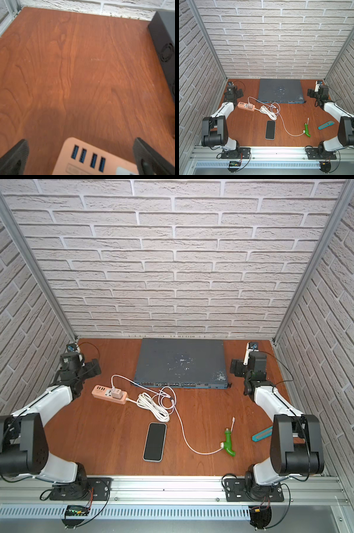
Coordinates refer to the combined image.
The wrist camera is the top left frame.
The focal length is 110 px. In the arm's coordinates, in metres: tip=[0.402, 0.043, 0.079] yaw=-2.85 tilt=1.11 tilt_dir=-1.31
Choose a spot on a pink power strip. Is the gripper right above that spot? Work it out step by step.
Pink power strip: at (88, 157)
Going straight down, the gripper lands at: (80, 147)
Gap right in the picture ≈ 0.008 m
Gap up in the picture ≈ -0.009 m
Picture right, in the arm's axes = (cos(yaw), sin(yaw)) = (cos(-2.85), sin(-2.85)) = (-0.958, -0.287)
Picture up, in the arm's axes = (-sin(yaw), cos(yaw)) = (0.287, -0.958)
Move = gap right × picture right + gap up × picture up = 0.008 × (-0.958, -0.287) + (-0.009) × (0.287, -0.958) = (-0.010, 0.006) m
Goal = tip + move = (0.402, 0.043) + (-0.010, 0.006) = (0.392, 0.049) m
Length of the move = √((-0.010)² + 0.006²) = 0.012 m
Lined up (within 0.02 m)? 0.012 < 0.02, so yes
